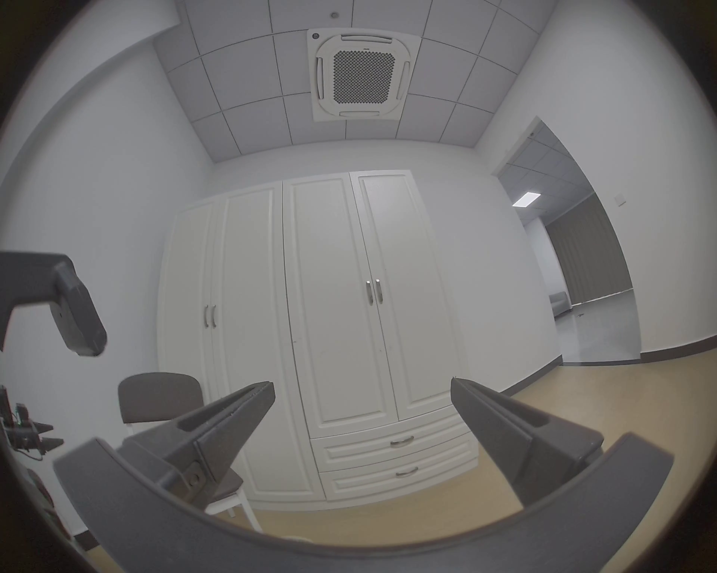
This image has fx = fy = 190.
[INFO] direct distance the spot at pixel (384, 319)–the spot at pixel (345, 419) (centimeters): 47.6
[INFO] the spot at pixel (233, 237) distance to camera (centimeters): 90.2
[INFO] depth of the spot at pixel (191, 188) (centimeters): 134.4
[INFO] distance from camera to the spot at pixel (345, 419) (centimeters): 73.6
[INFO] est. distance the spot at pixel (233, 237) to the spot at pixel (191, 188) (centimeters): 121.7
